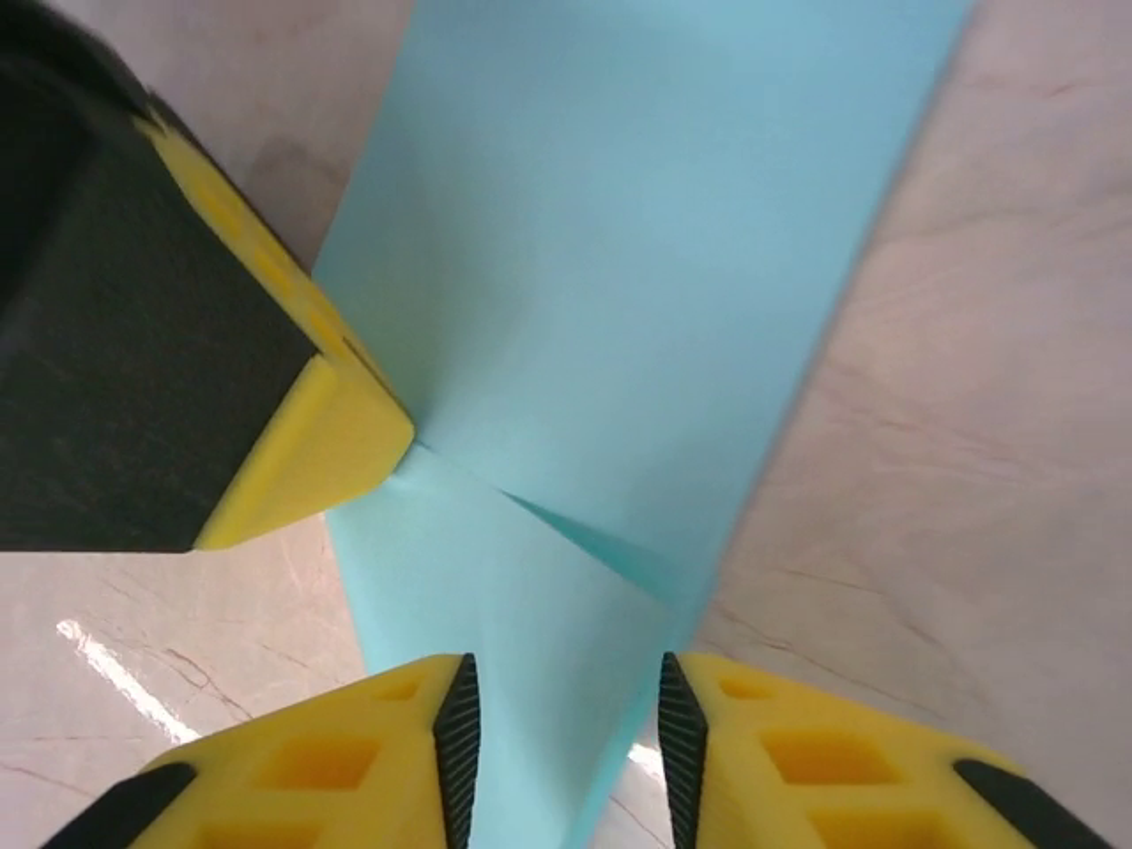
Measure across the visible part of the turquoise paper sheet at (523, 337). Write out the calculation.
True span ≈ 9.5 cm
Edge pixels: (324, 249), (771, 447)
Apparent span = √((771 − 324)² + (447 − 249)²) = 489 px
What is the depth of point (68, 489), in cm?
8.7
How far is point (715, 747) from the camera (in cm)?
6.5
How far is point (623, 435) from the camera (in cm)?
12.2
